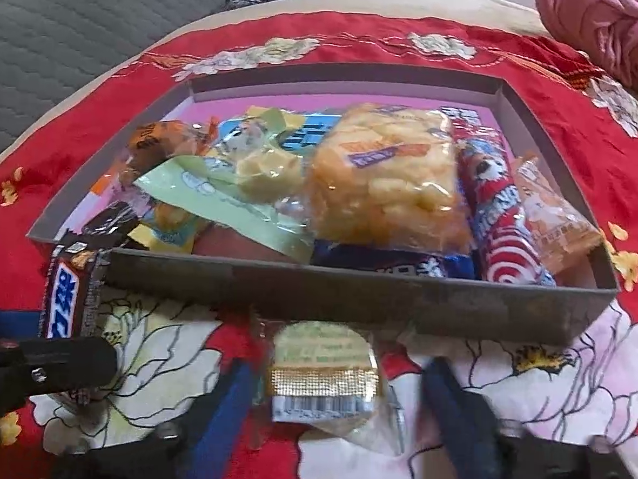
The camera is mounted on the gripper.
<question>2.5 cm of clearance, enough for the puffed-corn pack at (388, 175)?
[a] No [b] Yes</question>
<answer>a</answer>
<question>i need the depth for the puffed-corn pack at (388, 175)
[a] 37.8 cm [b] 19.0 cm [c] 9.5 cm</question>
<answer>c</answer>
<question>I'm wondering how far the box at (398, 297) is from the red-and-white pack at (501, 224).
[a] 9.2 cm [b] 28.1 cm [c] 16.1 cm [d] 5.3 cm</question>
<answer>d</answer>
